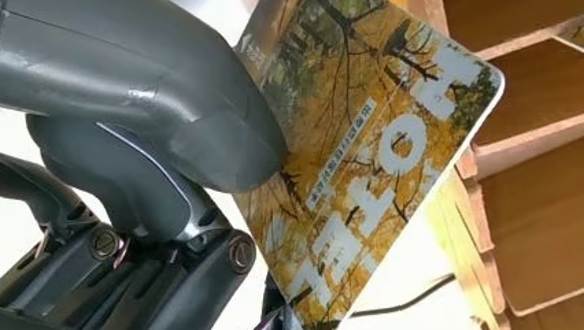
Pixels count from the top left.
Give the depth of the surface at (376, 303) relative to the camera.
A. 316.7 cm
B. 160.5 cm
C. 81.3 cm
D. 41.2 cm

D

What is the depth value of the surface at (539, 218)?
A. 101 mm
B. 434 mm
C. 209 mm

C

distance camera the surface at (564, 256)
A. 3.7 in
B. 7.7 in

B

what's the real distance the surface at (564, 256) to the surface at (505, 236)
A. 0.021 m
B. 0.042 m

A

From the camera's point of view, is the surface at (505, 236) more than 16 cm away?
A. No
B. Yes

B

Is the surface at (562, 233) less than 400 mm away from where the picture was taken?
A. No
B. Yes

B

